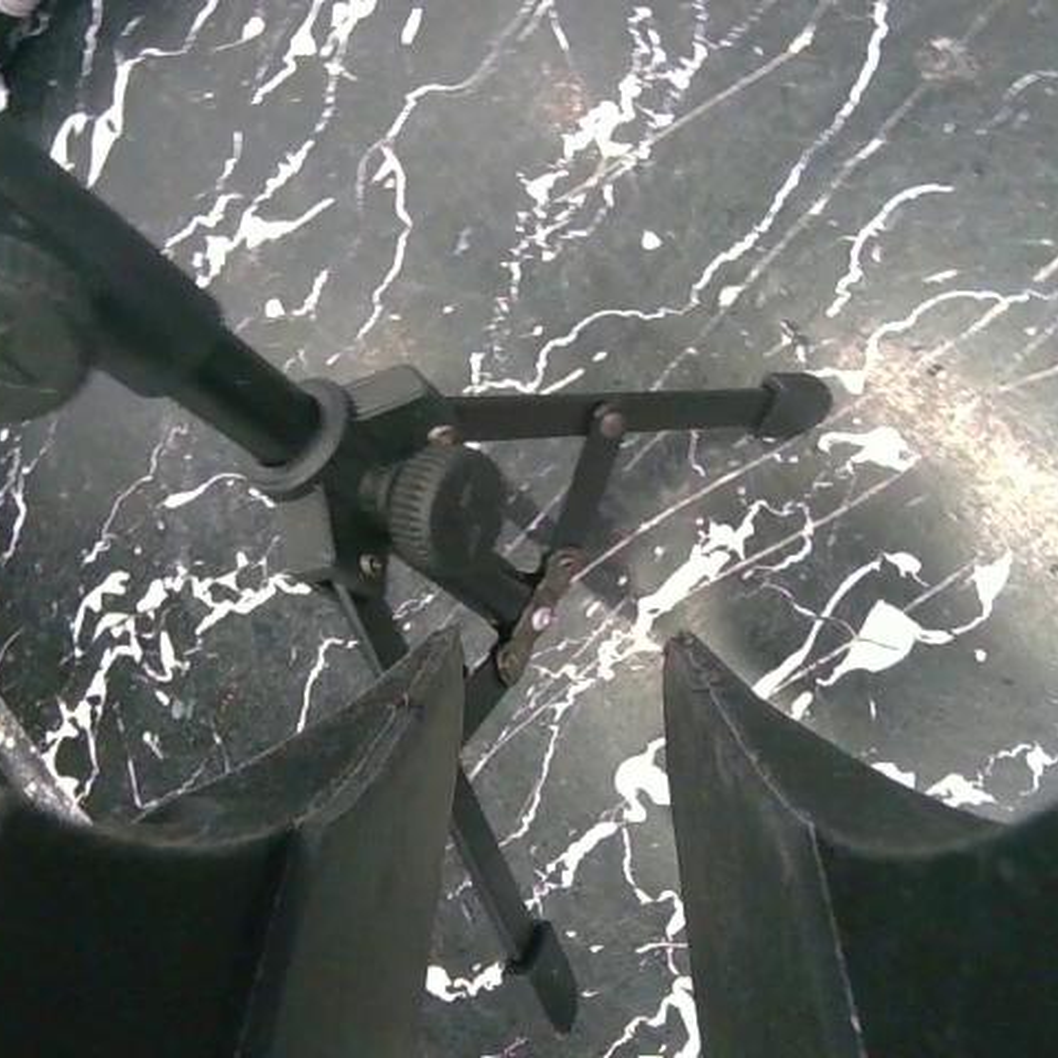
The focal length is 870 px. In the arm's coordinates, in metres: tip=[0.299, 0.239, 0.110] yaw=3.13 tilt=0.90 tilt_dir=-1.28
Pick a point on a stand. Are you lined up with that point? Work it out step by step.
Stand: pixel (7, 285)
Spot straight below the gripper: (685, 605)
Offset right in the image ≈ -0.030 m
Offset up in the image ≈ 0.046 m
Image right, in the arm's axes = (cos(yaw), sin(yaw)) = (cos(3.13), sin(3.13)) = (-1.000, 0.012)
Image up, in the arm's axes = (-sin(yaw), cos(yaw)) = (-0.012, -1.000)
Move = offset right × image right + offset up × image up = -0.030 × (-1.000, 0.012) + 0.046 × (-0.012, -1.000) = (0.029, -0.046) m
Goal = tip + move = (0.299, 0.239) + (0.029, -0.046) = (0.328, 0.193) m
Length of the move = √(0.029² + (-0.046)²) = 0.054 m
Lined up (within 0.02 m)? 0.054 ≥ 0.02, so no
